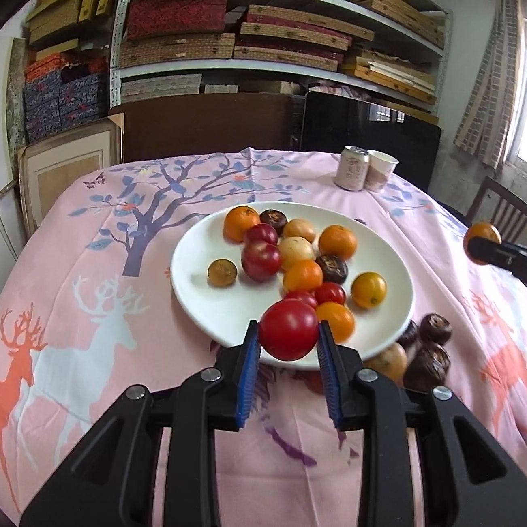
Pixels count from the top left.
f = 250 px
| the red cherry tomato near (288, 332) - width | 2.7 centimeters |
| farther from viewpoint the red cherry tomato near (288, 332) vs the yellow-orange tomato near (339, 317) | The yellow-orange tomato |
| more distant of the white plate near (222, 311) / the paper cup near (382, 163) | The paper cup |
